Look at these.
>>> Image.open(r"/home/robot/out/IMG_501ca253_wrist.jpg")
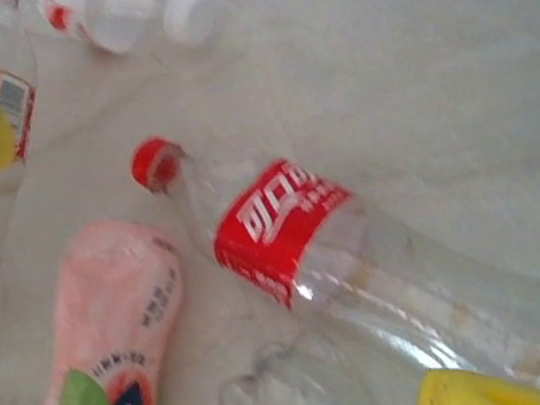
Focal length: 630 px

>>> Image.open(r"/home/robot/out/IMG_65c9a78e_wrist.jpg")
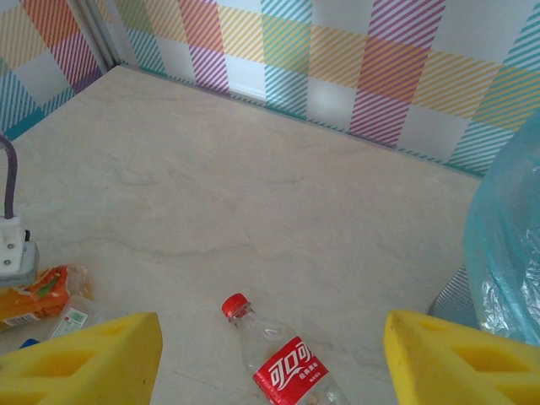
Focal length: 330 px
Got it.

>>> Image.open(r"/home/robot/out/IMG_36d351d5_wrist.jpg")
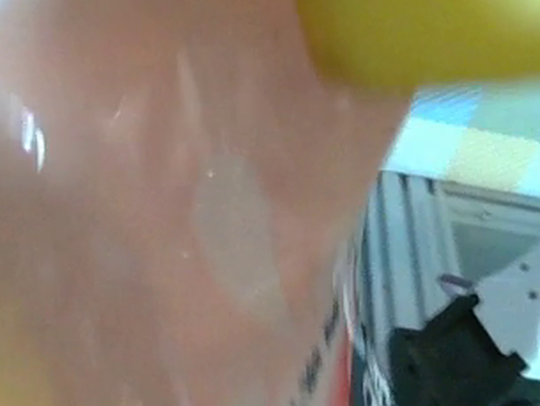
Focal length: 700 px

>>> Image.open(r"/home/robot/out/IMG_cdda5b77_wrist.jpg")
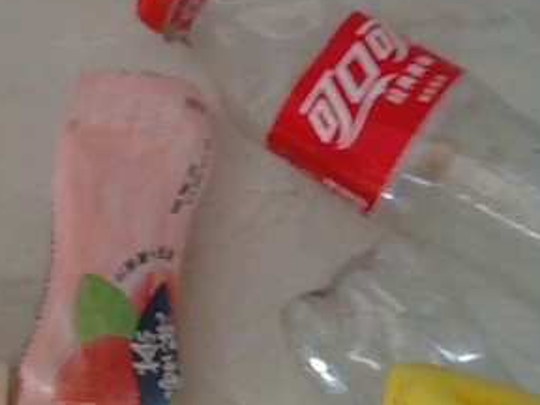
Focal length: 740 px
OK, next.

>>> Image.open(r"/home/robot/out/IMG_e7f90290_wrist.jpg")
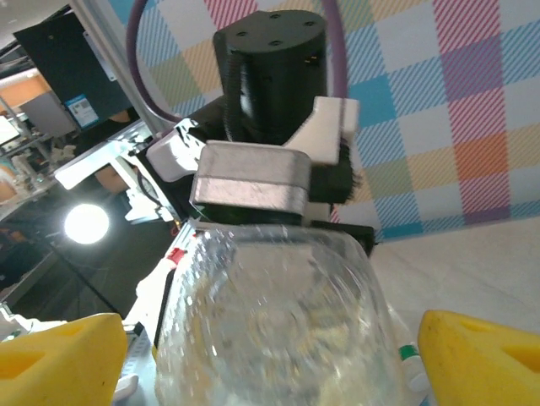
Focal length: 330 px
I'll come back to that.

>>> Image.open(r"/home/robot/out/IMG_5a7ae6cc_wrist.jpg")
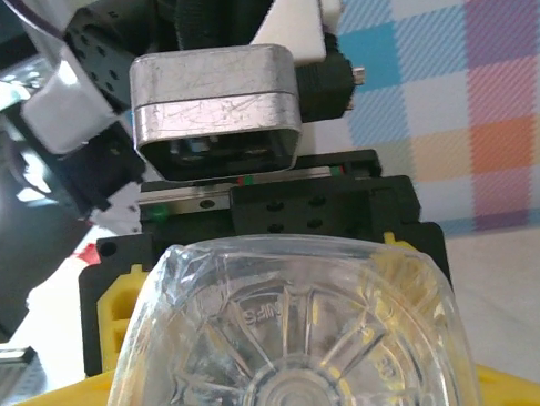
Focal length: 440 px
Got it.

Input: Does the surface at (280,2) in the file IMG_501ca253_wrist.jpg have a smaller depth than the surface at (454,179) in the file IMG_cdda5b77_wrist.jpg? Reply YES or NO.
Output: NO
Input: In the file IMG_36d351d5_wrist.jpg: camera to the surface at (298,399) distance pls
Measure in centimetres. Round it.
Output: roughly 7 centimeters
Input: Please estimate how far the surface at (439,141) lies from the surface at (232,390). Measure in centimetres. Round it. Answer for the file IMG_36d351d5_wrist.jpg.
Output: roughly 71 centimeters
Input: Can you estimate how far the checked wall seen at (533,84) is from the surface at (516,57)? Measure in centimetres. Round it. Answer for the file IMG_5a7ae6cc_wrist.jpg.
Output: roughly 5 centimeters
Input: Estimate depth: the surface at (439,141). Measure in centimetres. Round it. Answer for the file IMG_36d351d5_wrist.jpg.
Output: roughly 74 centimeters
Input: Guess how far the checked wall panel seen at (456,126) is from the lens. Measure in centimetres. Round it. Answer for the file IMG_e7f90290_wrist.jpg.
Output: roughly 61 centimeters
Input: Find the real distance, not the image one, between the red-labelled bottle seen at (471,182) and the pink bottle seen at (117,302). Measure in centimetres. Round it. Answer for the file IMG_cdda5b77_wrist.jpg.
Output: roughly 13 centimeters
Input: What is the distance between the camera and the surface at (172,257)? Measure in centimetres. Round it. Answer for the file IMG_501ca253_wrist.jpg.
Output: roughly 33 centimeters
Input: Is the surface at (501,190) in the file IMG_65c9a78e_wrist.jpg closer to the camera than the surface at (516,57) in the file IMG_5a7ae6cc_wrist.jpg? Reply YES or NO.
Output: YES
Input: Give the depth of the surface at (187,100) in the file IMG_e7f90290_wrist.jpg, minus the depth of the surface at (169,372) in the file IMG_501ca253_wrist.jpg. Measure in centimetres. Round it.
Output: 34 centimeters
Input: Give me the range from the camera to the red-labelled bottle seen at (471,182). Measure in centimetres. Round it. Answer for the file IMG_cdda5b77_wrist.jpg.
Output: roughly 27 centimeters
